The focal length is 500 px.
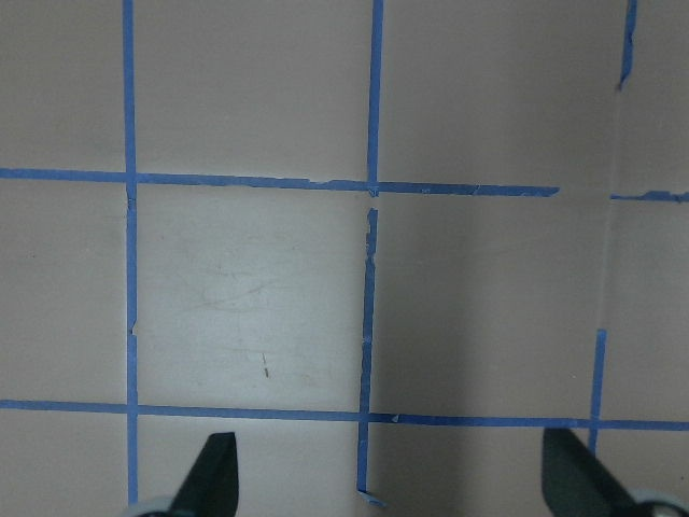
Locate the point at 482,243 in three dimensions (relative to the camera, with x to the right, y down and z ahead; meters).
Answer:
(0.136, -0.017, 0.503)

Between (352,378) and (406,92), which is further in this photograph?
(352,378)

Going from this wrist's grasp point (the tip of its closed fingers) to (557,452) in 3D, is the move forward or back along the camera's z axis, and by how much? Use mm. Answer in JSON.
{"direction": "back", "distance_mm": 26}

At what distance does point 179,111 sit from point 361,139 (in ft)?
0.590

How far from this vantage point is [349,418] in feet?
1.716

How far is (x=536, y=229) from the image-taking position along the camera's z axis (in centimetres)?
50.2

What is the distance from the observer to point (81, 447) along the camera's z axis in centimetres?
52.6

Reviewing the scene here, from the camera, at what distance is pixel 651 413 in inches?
20.63

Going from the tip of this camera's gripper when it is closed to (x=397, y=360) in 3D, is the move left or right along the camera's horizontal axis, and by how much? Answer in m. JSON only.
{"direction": "right", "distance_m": 0.040}

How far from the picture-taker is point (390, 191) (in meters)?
0.497

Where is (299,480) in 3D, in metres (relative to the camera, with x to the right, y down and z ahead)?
(-0.051, 0.234, 0.531)

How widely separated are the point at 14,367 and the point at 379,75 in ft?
1.563

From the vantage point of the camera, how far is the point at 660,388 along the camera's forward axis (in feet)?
1.709

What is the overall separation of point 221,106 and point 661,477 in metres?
0.600

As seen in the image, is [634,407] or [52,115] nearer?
[52,115]

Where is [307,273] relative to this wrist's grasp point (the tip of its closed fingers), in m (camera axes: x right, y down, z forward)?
(-0.053, -0.045, 0.346)

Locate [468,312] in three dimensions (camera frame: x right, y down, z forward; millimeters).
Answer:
(124, 54, 511)

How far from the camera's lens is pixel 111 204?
0.498 meters

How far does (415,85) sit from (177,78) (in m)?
0.231

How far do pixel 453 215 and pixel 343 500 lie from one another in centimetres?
32.2

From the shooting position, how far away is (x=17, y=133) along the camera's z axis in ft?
1.606

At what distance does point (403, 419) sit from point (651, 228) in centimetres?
31.9

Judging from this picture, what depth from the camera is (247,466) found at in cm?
53.0

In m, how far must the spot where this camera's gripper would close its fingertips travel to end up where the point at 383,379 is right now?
0.365
